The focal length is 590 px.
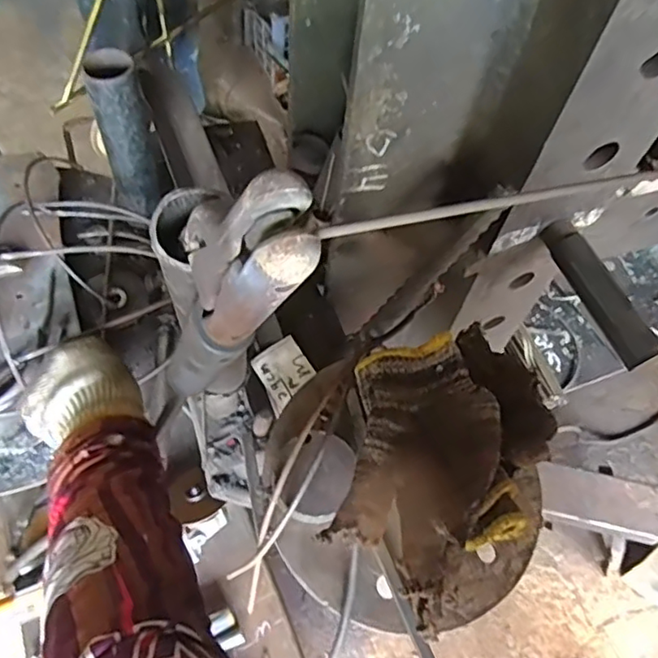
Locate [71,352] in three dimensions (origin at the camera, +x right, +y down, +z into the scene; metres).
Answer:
(-0.224, 0.021, 0.500)

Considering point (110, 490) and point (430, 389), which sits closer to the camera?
point (110, 490)

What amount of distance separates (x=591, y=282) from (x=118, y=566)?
1.489 ft

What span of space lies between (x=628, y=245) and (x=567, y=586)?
35.49 inches

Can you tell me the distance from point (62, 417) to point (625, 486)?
1017 mm

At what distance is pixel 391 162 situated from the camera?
53.1 centimetres

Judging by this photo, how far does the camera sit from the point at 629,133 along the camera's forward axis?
1.590 feet

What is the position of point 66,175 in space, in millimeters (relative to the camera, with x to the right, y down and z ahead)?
(-342, -200, 744)

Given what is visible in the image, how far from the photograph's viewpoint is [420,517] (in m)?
0.392

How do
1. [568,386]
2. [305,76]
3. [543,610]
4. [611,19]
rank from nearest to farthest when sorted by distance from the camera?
[611,19] → [305,76] → [568,386] → [543,610]

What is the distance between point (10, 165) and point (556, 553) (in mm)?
1286

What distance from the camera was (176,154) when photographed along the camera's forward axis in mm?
689

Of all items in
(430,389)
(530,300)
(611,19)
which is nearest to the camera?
(611,19)

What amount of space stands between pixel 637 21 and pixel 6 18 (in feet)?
7.941

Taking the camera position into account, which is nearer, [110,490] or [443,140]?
[110,490]

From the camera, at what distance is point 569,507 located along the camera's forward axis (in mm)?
1093

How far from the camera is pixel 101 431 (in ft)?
1.431

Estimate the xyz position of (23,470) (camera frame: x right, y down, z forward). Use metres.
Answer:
(-0.292, 0.135, 0.549)

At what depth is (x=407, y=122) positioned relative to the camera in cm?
49.3

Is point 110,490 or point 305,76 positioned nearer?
point 110,490

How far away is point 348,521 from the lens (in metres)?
0.406

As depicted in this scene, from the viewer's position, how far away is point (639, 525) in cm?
108.1

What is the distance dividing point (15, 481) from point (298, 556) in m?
0.281
